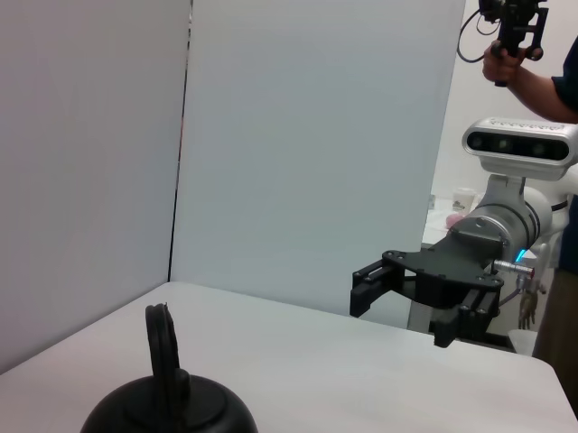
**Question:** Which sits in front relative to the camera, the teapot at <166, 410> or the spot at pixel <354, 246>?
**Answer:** teapot at <166, 410>

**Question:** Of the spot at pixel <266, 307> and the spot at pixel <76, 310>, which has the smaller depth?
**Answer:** spot at pixel <76, 310>

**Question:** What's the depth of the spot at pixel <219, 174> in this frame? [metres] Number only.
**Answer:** 0.874

